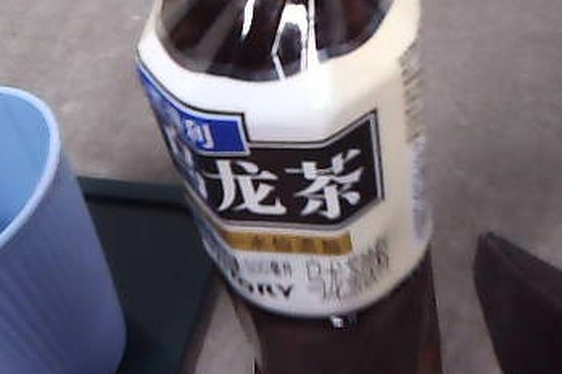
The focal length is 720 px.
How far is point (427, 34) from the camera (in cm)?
38.4
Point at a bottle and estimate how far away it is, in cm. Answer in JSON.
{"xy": [277, 66], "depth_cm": 13.3}
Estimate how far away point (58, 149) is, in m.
0.224
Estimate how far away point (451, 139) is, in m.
0.331
